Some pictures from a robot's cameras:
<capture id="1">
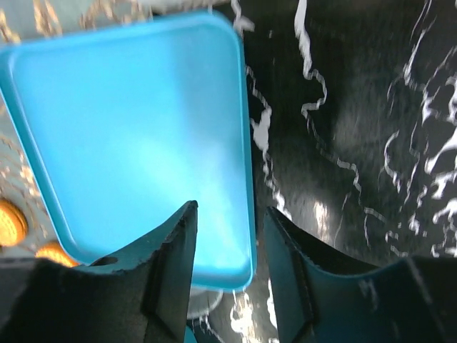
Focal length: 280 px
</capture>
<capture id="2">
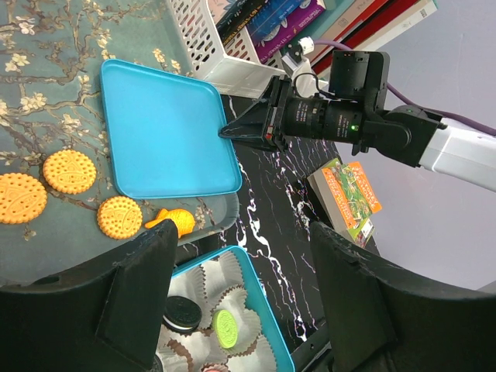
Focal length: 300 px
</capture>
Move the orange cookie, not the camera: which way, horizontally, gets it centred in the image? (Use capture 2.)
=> Right.
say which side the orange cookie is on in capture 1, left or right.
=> Left.
